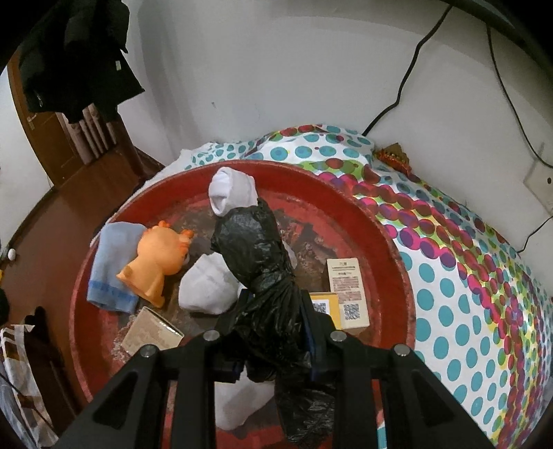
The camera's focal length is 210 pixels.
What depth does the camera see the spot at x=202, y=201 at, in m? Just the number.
0.263
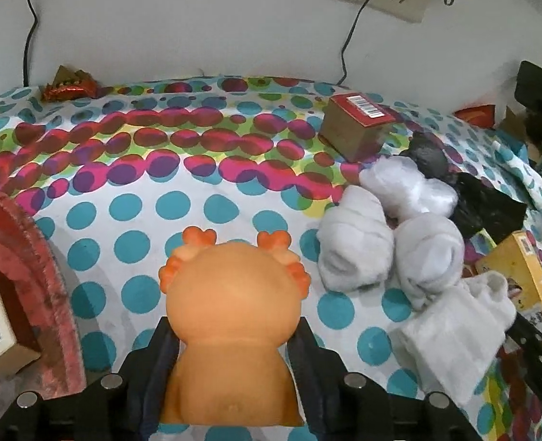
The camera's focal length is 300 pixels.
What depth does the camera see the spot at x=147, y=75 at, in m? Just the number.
0.291
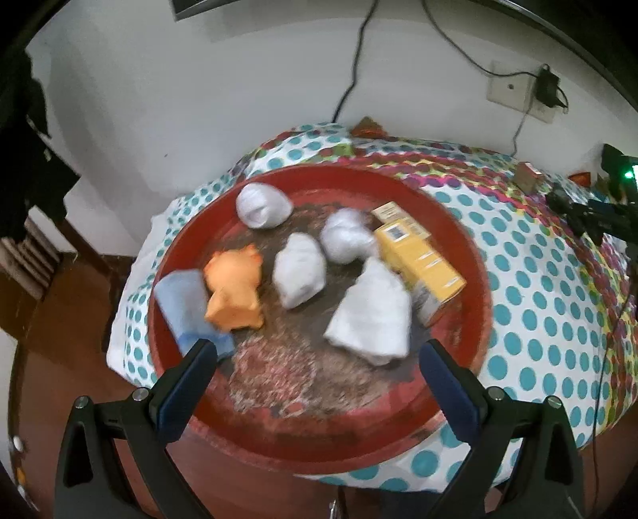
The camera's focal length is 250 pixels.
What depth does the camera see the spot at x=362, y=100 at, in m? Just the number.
0.367
